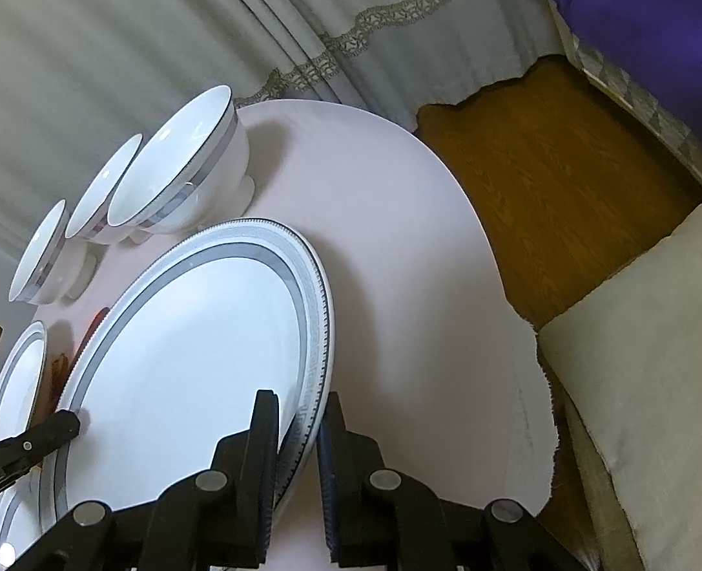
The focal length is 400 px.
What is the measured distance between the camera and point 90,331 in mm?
289

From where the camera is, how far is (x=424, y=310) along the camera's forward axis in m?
0.149

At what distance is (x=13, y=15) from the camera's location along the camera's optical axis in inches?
23.76

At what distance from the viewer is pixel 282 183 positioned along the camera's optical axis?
0.785ft

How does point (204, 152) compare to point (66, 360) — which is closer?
point (204, 152)

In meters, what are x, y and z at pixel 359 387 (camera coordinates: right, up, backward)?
(0.004, -0.038, -0.146)

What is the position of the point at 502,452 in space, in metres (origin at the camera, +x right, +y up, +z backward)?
(0.049, -0.051, -0.110)

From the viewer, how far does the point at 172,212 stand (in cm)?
20.1

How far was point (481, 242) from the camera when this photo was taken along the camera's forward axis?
15.2 centimetres

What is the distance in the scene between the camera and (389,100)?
1130 millimetres

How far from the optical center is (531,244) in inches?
35.38

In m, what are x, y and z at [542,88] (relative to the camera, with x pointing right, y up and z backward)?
(0.651, 0.640, -1.087)

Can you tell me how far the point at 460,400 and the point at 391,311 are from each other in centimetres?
4.6

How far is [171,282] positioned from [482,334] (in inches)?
5.97

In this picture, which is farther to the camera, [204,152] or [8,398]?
[8,398]

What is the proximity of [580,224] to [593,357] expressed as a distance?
676mm

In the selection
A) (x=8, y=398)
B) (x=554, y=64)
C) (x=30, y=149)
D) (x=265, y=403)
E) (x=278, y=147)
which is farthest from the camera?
(x=554, y=64)

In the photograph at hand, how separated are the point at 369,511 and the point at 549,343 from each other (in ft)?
1.100

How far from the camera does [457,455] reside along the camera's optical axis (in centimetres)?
11.6

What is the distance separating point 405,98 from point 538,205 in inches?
21.41

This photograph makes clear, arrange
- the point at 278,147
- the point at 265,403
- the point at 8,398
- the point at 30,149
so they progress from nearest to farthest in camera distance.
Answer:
1. the point at 265,403
2. the point at 278,147
3. the point at 8,398
4. the point at 30,149

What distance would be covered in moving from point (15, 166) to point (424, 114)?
1457mm

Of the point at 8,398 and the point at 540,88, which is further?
the point at 540,88
